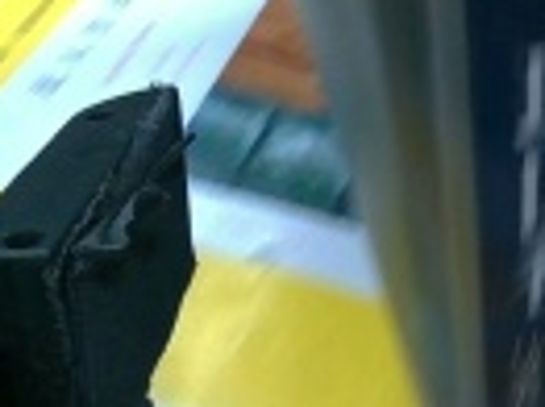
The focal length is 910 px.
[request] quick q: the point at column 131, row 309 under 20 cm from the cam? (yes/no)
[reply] Yes.
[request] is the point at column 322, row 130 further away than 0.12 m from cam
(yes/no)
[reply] Yes.
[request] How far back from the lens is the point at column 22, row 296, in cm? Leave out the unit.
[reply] 7.7
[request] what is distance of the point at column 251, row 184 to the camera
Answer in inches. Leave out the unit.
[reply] 8.1
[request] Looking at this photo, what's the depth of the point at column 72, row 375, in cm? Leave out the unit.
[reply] 8.0
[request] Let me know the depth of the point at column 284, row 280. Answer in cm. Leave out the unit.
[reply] 18.8
